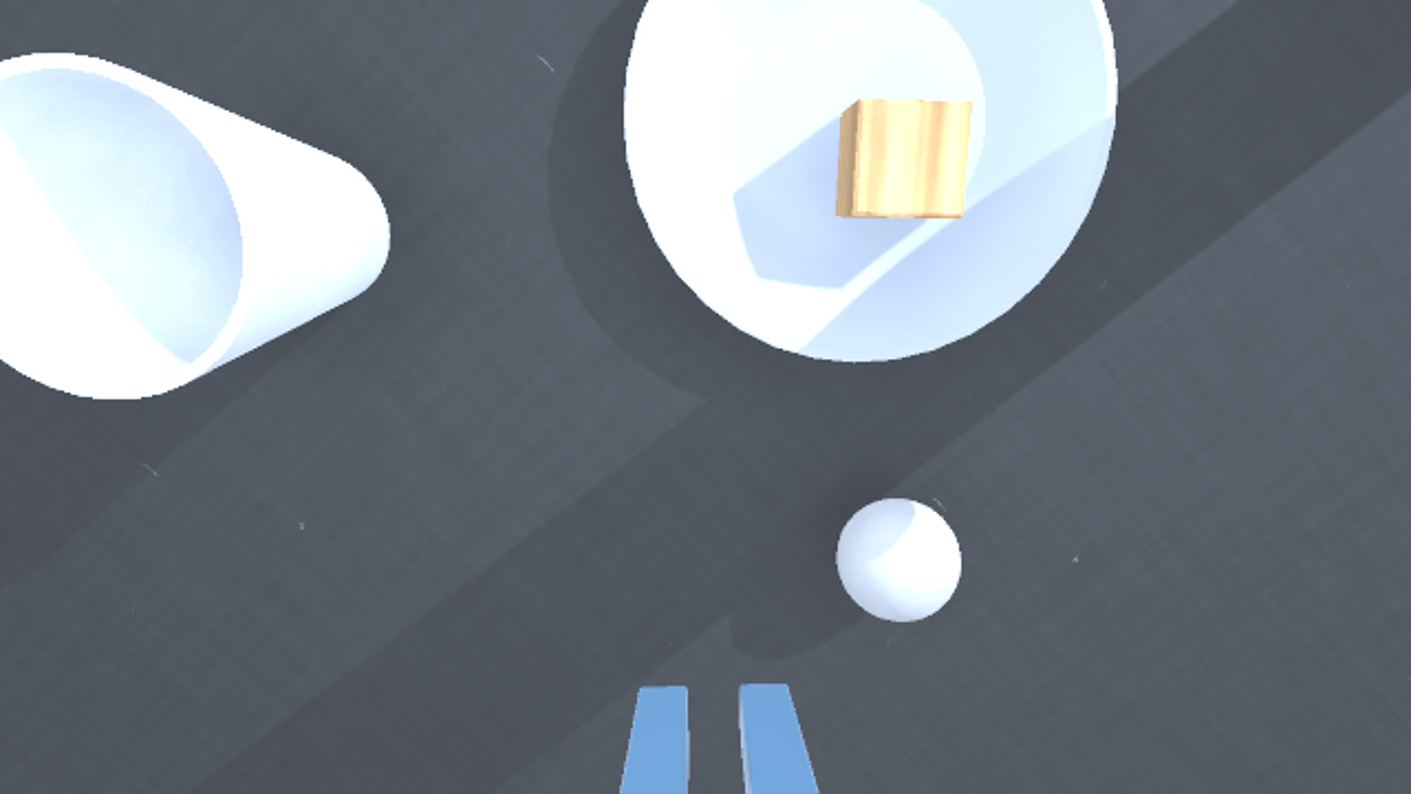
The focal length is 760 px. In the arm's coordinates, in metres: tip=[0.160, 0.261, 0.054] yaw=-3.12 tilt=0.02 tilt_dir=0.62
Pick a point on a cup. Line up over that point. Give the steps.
Cup: at (162, 230)
Going straight down, the gripper lands at: (710, 486)
Offset right in the image ≈ -0.163 m
Offset up in the image ≈ 0.099 m
Image right, in the arm's axes = (cos(yaw), sin(yaw)) = (cos(-3.12), sin(-3.12)) = (-1.000, -0.022)
Image up, in the arm's axes = (-sin(yaw), cos(yaw)) = (0.022, -1.000)
Move = offset right · image right + offset up · image up = -0.163 · (-1.000, -0.022) + 0.099 · (0.022, -1.000) = (0.165, -0.095) m
New position = tip + move = (0.160, 0.261) + (0.165, -0.095) = (0.325, 0.166) m
Length of the move = √(0.165² + (-0.095)²) = 0.190 m
Lined up before the move (within 0.02 m)? 0.190 ≥ 0.02, so no
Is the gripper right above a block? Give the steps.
Block: at (902, 157)
Going straight down, the gripper lands at: (710, 486)
Offset right in the image ≈ 0.059 m
Offset up in the image ≈ 0.116 m
Image right, in the arm's axes = (cos(yaw), sin(yaw)) = (cos(-3.12), sin(-3.12)) = (-1.000, -0.022)
Image up, in the arm's axes = (-sin(yaw), cos(yaw)) = (0.022, -1.000)
Move = offset right · image right + offset up · image up = 0.059 · (-1.000, -0.022) + 0.116 · (0.022, -1.000) = (-0.056, -0.117) m
New position = tip + move = (0.160, 0.261) + (-0.056, -0.117) = (0.104, 0.144) m
Length of the move = √((-0.056)² + (-0.117)²) = 0.130 m
Lined up (within 0.02 m)? 0.130 ≥ 0.02, so no
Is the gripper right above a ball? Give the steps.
Ball: at (898, 559)
Going straight down, the gripper lands at: (710, 486)
Offset right in the image ≈ 0.062 m
Offset up in the image ≈ -0.011 m
Image right, in the arm's axes = (cos(yaw), sin(yaw)) = (cos(-3.12), sin(-3.12)) = (-1.000, -0.022)
Image up, in the arm's axes = (-sin(yaw), cos(yaw)) = (0.022, -1.000)
Move = offset right · image right + offset up · image up = 0.062 · (-1.000, -0.022) + (-0.011) · (0.022, -1.000) = (-0.062, 0.010) m
New position = tip + move = (0.160, 0.261) + (-0.062, 0.010) = (0.098, 0.271) m
Length of the move = √((-0.062)² + 0.010²) = 0.063 m
Lined up (within 0.02 m)? 0.063 ≥ 0.02, so no
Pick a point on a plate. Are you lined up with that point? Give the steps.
Plate: at (774, 146)
Going straight down, the gripper lands at: (710, 486)
Offset right in the image ≈ 0.025 m
Offset up in the image ≈ 0.122 m
Image right, in the arm's axes = (cos(yaw), sin(yaw)) = (cos(-3.12), sin(-3.12)) = (-1.000, -0.022)
Image up, in the arm's axes = (-sin(yaw), cos(yaw)) = (0.022, -1.000)
Move = offset right · image right + offset up · image up = 0.025 · (-1.000, -0.022) + 0.122 · (0.022, -1.000) = (-0.022, -0.123) m
New position = tip + move = (0.160, 0.261) + (-0.022, -0.123) = (0.138, 0.138) m
Length of the move = √((-0.022)² + (-0.123)²) = 0.125 m
Lined up (within 0.02 m)? 0.125 ≥ 0.02, so no
